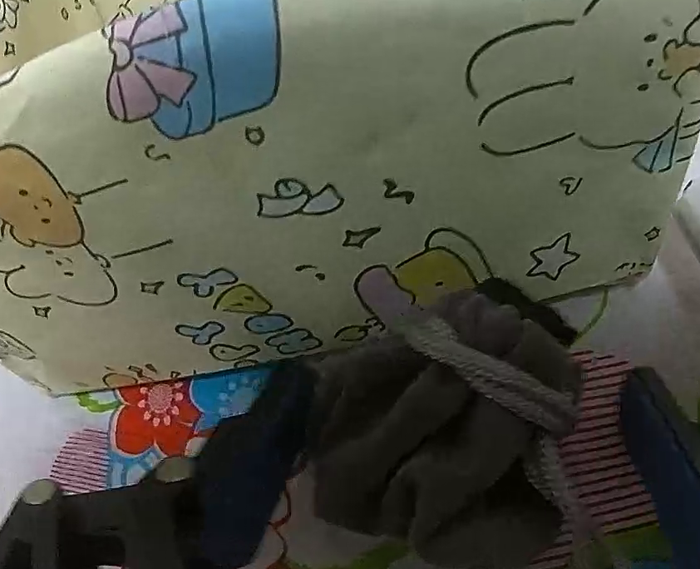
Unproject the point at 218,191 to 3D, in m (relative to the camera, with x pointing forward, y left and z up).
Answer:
(0.082, 0.022, 0.015)

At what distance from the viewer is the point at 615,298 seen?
0.429ft

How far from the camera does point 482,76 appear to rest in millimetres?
71

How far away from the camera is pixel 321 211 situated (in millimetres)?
90

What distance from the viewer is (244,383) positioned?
0.139 meters

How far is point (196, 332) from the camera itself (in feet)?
0.379

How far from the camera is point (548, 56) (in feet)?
0.226

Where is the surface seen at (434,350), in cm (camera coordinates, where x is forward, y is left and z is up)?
(8.9, -1.5, -1.2)

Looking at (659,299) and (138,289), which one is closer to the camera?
(138,289)

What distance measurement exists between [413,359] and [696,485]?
5.5cm

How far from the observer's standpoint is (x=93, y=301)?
9.9 cm

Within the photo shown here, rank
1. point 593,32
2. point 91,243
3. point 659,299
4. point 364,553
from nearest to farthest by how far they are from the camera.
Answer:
point 593,32 < point 91,243 < point 364,553 < point 659,299

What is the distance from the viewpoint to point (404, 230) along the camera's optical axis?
0.097 meters

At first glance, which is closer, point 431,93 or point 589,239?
point 431,93

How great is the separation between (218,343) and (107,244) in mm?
43

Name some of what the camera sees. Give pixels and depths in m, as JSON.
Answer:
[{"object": "grey drawstring pouch", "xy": [451, 452], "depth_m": 0.086}, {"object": "yellow cartoon-print fabric bin", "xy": [293, 169], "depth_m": 0.081}]

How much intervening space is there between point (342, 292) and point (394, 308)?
1.5 centimetres
